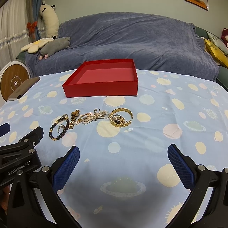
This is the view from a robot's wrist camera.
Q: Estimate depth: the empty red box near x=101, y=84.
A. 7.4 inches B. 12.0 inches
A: B. 12.0 inches
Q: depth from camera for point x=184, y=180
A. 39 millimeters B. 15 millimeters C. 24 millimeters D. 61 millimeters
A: D. 61 millimeters
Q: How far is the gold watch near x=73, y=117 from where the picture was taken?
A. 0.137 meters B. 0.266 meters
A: B. 0.266 meters
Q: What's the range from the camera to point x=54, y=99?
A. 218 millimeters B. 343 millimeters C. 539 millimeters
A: B. 343 millimeters
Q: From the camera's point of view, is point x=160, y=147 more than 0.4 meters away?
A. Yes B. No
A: B. No
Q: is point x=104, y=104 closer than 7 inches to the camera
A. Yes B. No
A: B. No
